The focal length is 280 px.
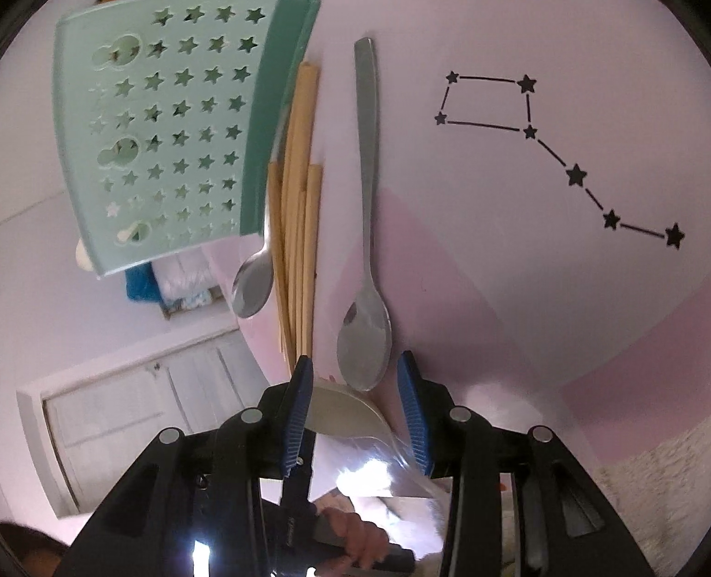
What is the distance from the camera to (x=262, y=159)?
0.593 feet

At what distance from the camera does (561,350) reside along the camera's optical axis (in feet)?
0.30

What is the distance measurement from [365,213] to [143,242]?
0.521ft

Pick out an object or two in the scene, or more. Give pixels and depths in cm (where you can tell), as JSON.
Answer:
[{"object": "steel spoon", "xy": [363, 349]}, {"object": "cream spoon", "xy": [343, 413], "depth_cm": 18.7}]

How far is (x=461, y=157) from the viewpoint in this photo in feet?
0.35

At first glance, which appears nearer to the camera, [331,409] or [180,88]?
[180,88]

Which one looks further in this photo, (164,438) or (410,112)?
(410,112)

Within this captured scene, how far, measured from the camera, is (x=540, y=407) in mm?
103

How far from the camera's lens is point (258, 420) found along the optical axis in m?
0.08

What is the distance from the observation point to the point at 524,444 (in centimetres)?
6.9

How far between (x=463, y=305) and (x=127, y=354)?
1.93 meters

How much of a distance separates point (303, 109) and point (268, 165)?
0.05 metres

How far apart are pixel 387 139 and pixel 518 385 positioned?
139 mm

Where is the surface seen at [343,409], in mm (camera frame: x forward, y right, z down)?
(187, -8, 85)

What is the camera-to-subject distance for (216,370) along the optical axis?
67.77 inches

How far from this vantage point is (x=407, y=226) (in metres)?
0.14

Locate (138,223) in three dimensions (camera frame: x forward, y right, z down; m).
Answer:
(0.149, -0.148, -0.046)
